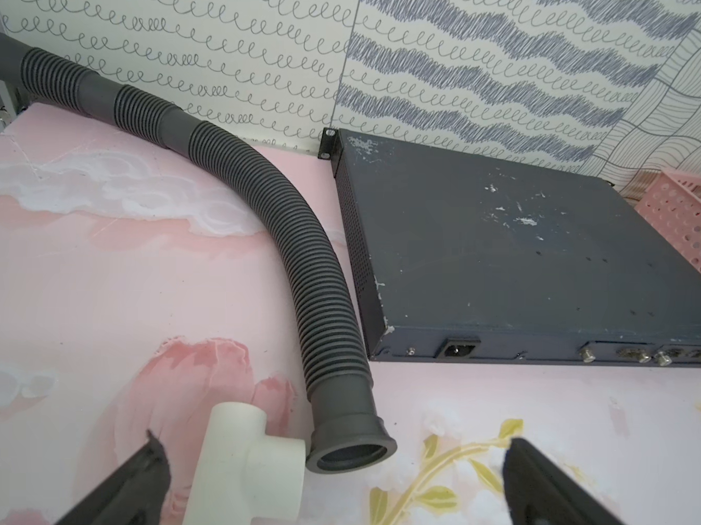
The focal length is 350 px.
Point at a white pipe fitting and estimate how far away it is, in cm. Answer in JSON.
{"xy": [250, 467], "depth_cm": 19.0}
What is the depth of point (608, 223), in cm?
46.1
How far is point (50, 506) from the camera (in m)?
0.186
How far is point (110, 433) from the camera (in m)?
0.215
